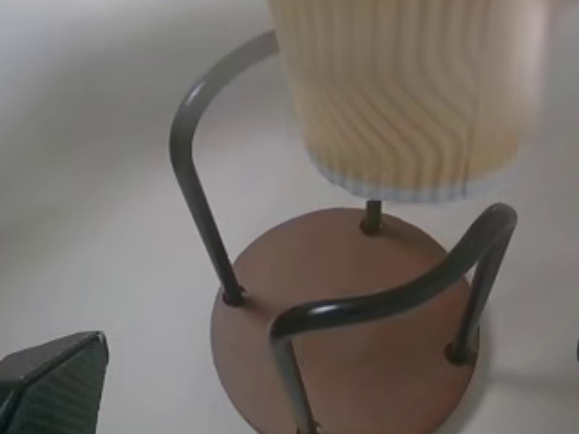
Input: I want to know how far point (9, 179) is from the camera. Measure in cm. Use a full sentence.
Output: From the viewpoint of this photo, point (9, 179) is 33.1 cm away.
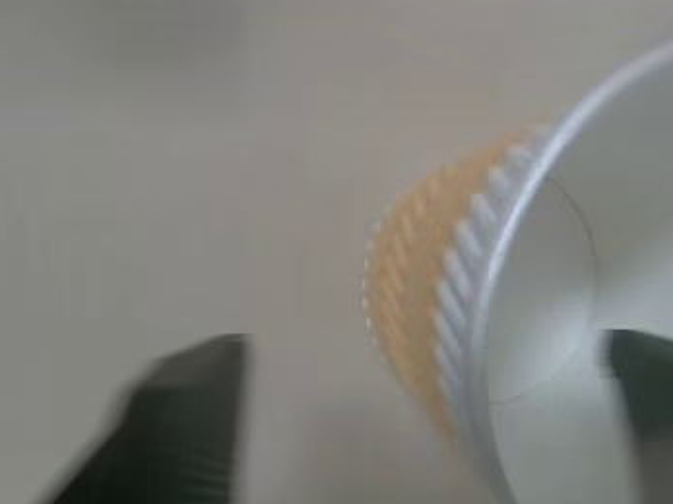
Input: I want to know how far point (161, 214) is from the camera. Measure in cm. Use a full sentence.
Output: From the viewpoint of this photo, point (161, 214) is 15.6 cm away.
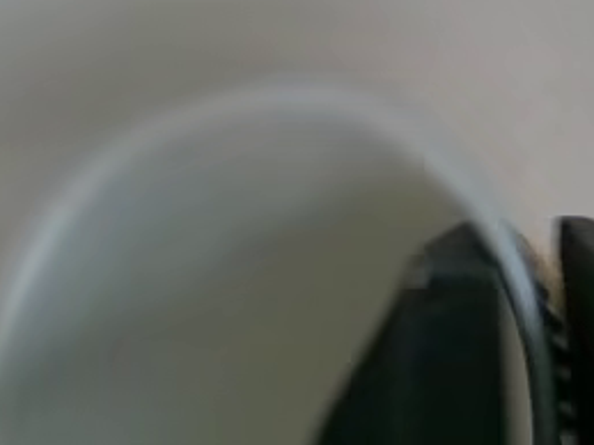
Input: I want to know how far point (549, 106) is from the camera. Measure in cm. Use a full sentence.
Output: From the viewpoint of this photo, point (549, 106) is 18.4 cm away.
